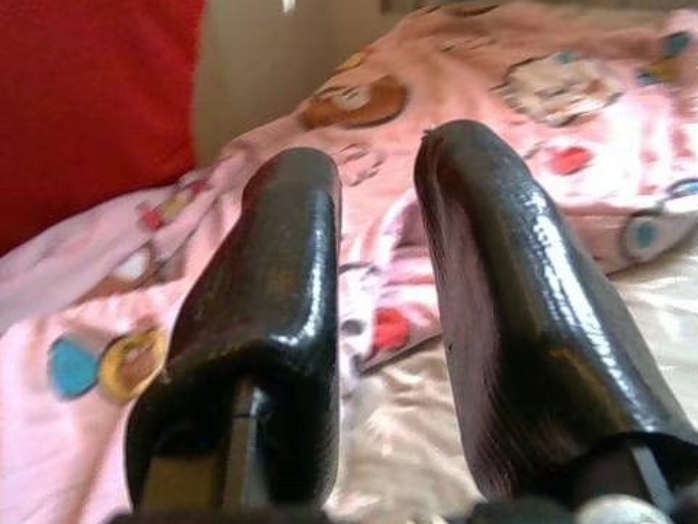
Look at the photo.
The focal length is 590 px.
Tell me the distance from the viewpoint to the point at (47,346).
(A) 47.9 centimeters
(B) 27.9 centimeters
A
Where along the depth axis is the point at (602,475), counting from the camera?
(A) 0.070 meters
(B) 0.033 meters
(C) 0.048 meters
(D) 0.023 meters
A
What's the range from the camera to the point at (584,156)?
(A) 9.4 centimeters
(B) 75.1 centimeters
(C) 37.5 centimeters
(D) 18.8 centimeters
B
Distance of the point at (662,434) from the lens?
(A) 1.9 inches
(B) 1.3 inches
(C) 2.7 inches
C
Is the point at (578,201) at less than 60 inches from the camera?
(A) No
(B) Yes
B
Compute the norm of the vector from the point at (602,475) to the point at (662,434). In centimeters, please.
0.9 centimeters
